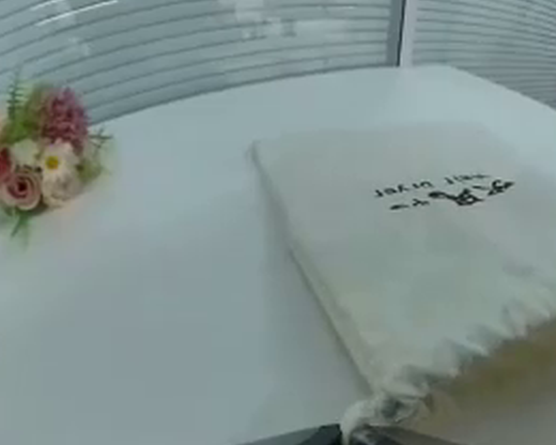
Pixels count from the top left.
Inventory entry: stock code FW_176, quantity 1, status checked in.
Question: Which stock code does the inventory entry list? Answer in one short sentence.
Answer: The stock code is FW_176.

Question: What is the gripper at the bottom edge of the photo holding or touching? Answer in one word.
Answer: Bag

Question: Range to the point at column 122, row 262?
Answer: 215 millimetres

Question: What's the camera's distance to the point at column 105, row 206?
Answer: 271 millimetres

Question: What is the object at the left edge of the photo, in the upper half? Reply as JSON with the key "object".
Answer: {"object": "bunch of flowers"}

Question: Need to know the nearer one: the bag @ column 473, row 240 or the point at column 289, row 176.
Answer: The bag @ column 473, row 240

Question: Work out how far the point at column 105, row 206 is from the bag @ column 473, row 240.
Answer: 291 millimetres

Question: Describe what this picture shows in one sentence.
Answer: A pale fabric bag with dark printed lettering lies on a white table at the gripper's tips, with a bunch of flowers to the left and window blinds behind.

